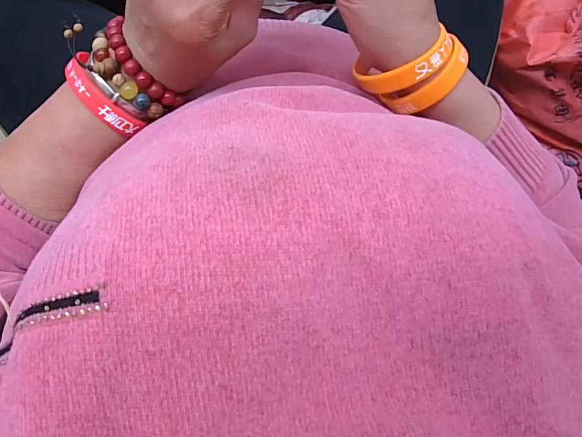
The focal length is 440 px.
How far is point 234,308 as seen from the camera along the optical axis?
0.434ft

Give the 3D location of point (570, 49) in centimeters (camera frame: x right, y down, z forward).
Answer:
(42.4, -23.7, 51.6)

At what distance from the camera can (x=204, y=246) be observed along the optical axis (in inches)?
5.35

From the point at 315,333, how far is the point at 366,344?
0.062 ft

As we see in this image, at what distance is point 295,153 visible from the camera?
160 millimetres

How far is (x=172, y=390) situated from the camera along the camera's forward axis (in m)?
0.118

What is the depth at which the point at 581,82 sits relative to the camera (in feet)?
1.950

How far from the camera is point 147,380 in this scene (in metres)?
0.117

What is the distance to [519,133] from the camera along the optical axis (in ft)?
0.851

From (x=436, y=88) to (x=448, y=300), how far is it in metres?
0.135

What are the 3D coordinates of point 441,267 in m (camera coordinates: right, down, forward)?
(0.053, 0.017, 0.148)

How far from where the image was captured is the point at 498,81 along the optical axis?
2.074ft

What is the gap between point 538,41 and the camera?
21.70 inches

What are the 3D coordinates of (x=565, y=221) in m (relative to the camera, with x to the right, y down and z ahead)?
(0.200, 0.006, 0.272)

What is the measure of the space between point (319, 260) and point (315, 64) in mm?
175

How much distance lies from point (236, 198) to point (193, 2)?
0.101 meters

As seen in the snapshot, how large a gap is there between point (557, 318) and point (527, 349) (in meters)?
0.021
